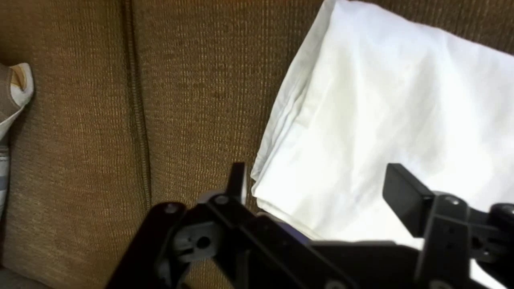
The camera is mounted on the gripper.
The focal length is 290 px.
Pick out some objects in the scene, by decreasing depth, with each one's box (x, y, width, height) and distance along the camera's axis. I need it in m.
1. patterned fabric: [0, 63, 34, 153], 0.371 m
2. white folded cloth: [251, 0, 263, 248], 0.209 m

